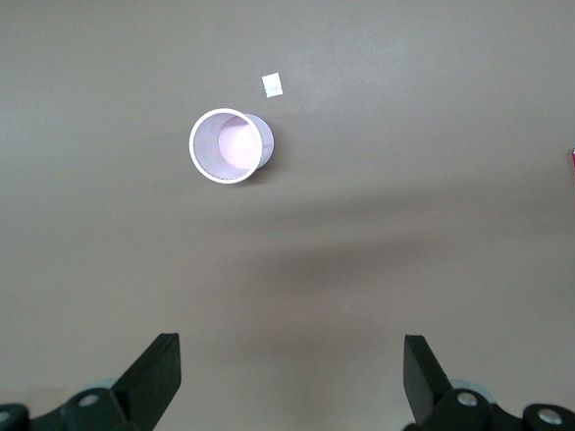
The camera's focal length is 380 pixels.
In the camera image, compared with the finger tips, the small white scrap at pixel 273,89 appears higher.
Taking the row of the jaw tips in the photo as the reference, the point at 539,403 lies below it.
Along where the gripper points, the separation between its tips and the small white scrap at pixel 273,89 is 39 cm.
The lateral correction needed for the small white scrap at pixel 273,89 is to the left.
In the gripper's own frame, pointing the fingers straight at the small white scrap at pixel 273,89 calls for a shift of 5 cm to the left and 18 cm up.
